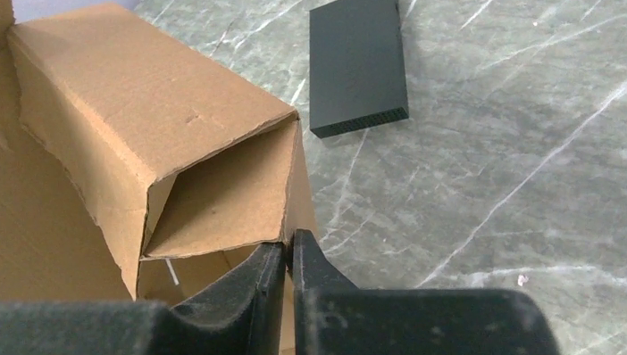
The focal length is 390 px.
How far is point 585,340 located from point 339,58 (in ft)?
1.078

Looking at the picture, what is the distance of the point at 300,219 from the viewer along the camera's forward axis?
0.161 metres

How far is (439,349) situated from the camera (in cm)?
3.1

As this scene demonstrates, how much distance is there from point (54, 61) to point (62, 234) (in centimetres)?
9.8

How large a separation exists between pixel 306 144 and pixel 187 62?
0.849 ft

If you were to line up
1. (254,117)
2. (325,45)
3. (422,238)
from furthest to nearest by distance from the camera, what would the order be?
(325,45), (422,238), (254,117)

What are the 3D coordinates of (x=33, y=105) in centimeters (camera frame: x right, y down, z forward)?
(-14.7, -3.8, 20.0)

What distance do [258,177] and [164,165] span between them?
0.112ft

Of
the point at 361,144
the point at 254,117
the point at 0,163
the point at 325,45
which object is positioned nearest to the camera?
the point at 254,117

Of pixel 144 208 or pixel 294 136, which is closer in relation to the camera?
pixel 144 208

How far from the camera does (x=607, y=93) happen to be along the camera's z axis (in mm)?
313

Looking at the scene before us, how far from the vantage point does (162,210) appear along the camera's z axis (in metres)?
0.149

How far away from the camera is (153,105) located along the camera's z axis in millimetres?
159

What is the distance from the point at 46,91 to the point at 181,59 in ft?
0.212

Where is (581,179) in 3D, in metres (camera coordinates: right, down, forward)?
(0.208, 0.002, 0.303)

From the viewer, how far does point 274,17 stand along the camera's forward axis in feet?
1.736

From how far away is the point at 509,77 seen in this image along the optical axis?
354 millimetres

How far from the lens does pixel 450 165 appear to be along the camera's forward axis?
35.3 centimetres

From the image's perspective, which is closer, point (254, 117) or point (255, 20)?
point (254, 117)

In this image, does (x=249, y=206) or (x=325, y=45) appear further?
(x=325, y=45)

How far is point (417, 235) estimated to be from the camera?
347mm

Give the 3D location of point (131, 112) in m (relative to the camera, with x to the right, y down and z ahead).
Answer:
(-0.073, -0.026, 0.155)

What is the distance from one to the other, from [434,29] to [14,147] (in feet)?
1.234
